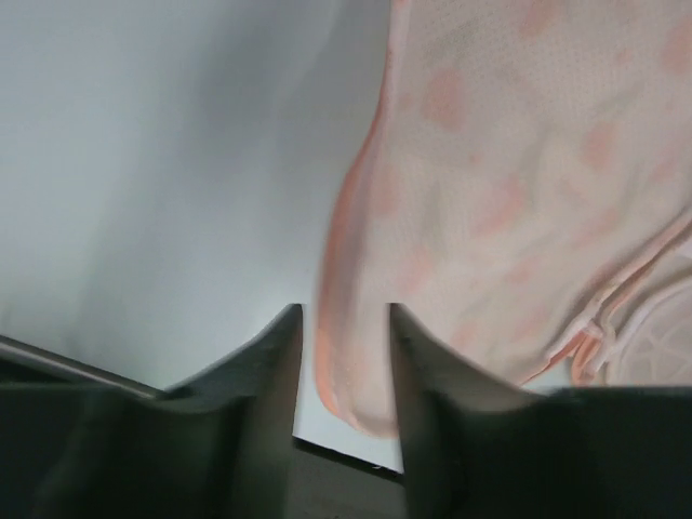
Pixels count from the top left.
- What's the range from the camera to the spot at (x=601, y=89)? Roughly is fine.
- roughly 0.20 m
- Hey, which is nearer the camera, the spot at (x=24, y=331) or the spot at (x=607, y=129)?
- the spot at (x=607, y=129)
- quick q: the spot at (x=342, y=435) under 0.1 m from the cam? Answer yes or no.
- no
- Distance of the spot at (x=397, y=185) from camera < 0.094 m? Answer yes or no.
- no
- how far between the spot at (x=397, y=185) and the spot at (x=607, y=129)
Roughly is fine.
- roughly 0.11 m
